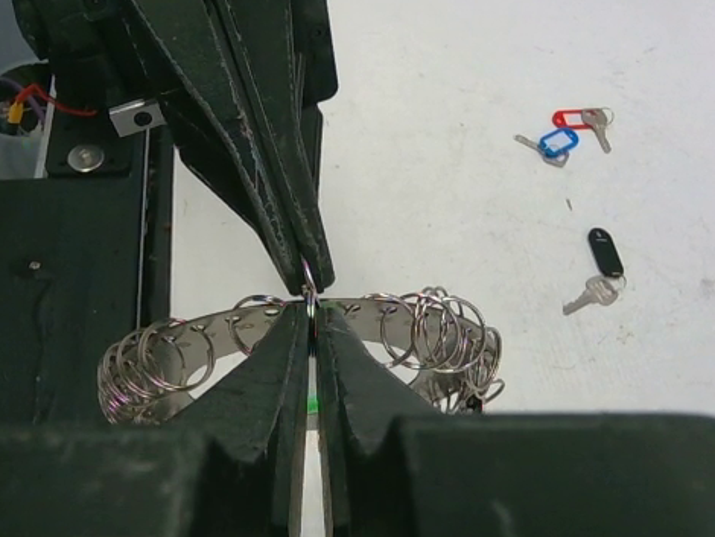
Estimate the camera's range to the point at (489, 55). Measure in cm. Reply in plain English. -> 62.8 cm or so.
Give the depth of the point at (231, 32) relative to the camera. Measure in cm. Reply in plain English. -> That's 14.8 cm.
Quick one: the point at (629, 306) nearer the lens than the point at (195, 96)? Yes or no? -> no
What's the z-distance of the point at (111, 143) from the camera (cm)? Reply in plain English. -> Close to 50.2 cm.
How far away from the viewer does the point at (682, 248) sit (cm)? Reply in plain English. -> It's about 53.1 cm away.
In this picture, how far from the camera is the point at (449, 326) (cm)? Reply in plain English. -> About 19.9 cm from the camera.
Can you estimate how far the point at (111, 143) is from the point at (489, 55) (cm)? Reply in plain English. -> approx 39.0 cm
